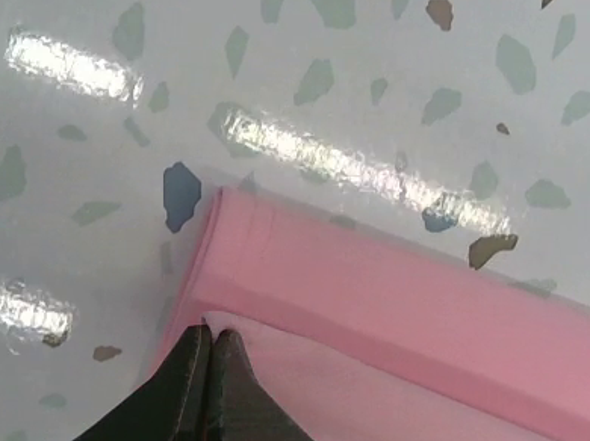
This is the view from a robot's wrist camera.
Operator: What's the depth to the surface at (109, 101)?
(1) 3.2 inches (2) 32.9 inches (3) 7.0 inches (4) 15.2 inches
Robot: 3
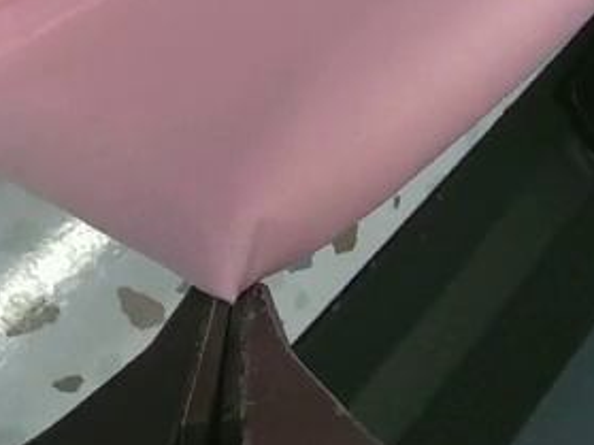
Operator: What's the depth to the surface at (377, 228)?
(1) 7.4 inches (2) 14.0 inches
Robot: 2
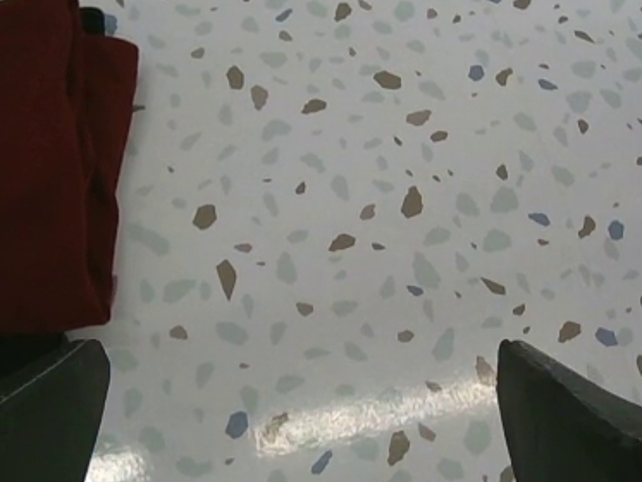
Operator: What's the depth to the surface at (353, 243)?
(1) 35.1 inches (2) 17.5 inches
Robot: 2
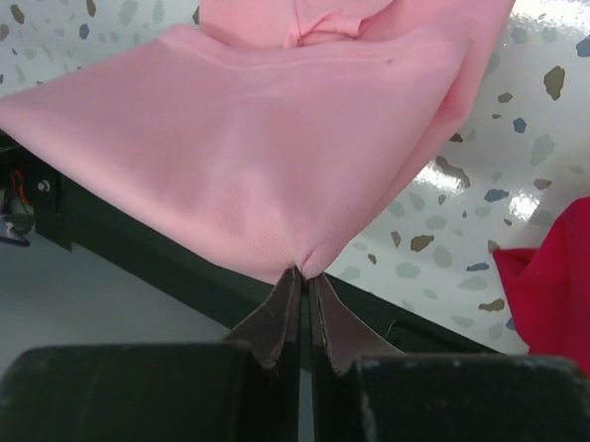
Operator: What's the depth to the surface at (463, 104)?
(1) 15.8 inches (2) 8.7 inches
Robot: 2
